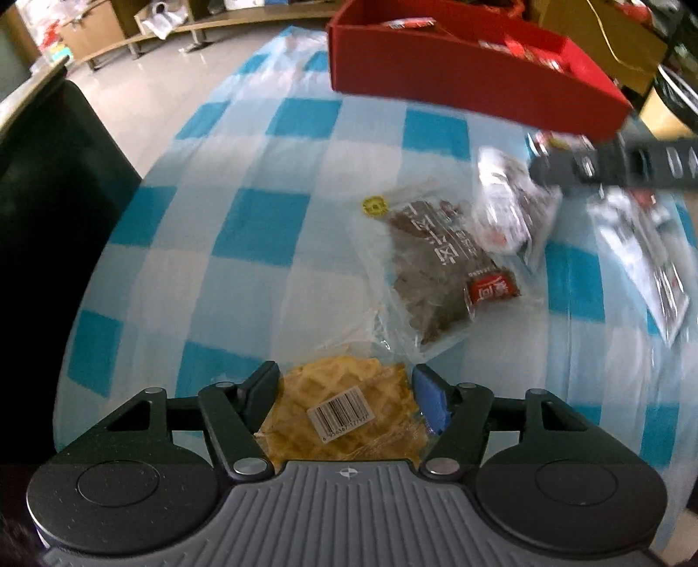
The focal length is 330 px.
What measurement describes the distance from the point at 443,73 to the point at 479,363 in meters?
0.226

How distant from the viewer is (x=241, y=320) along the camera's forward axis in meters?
0.183

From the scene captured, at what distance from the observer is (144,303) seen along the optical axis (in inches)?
7.42

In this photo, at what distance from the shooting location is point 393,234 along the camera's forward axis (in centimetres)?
19.9

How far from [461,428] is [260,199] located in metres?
0.192

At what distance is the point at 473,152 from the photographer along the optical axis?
226 mm

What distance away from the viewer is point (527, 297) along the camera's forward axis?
18.4cm

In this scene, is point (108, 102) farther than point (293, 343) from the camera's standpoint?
Yes

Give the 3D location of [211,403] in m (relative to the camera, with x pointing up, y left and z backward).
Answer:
(-0.032, 0.041, -0.087)

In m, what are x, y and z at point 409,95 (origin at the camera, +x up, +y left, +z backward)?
(0.174, -0.052, -0.244)

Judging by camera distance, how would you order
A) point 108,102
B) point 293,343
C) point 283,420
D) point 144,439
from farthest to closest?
point 108,102
point 293,343
point 283,420
point 144,439

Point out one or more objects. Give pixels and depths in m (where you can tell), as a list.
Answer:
- waffle packet [345,415]: 0.130 m
- whole dark-filled clear bag [441,270]
- long white packet [646,257]
- counter [175,279]: 0.193 m

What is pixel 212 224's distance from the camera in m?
0.206

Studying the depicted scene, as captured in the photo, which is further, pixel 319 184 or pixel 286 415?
pixel 319 184

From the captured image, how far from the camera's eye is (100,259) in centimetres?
20.3

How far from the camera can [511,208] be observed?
186 millimetres

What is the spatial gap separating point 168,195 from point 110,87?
1.272 meters

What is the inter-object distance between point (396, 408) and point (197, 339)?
0.123m
